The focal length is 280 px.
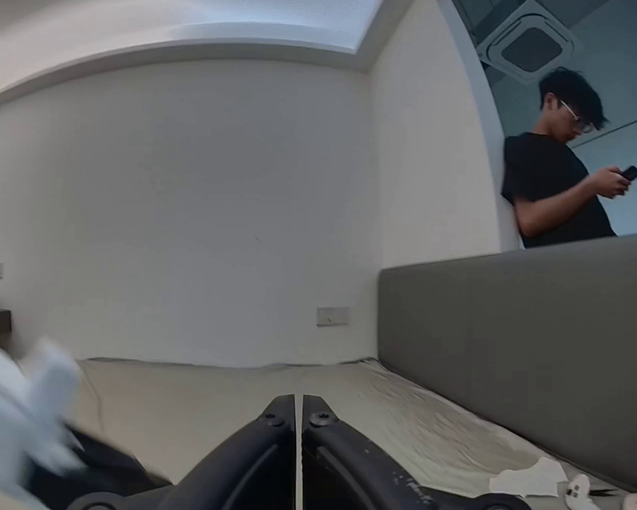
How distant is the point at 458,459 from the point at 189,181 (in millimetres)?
1613

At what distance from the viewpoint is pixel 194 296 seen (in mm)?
1331

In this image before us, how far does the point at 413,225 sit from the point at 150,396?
4.331 feet

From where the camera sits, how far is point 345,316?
149.4 centimetres

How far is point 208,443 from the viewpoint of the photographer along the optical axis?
1.943 feet

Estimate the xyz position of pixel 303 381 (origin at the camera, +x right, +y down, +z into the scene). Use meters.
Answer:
(-0.064, 0.549, 1.148)

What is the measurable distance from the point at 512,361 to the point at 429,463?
338mm

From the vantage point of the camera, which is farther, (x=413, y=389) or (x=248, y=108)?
(x=248, y=108)

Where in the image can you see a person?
(551, 185)

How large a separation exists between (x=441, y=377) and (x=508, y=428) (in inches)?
13.70

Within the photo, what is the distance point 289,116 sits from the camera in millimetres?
1559

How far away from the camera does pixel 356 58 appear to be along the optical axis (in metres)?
1.591

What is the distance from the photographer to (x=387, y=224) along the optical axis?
153.4cm

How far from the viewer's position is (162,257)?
4.310ft

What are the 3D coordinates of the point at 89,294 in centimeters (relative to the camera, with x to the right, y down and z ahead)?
(-123.4, 19.2, 119.1)

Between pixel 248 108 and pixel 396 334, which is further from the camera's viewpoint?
pixel 248 108

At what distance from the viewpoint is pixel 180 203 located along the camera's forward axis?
136.5 centimetres

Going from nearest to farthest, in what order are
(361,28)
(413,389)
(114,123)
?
(413,389)
(114,123)
(361,28)
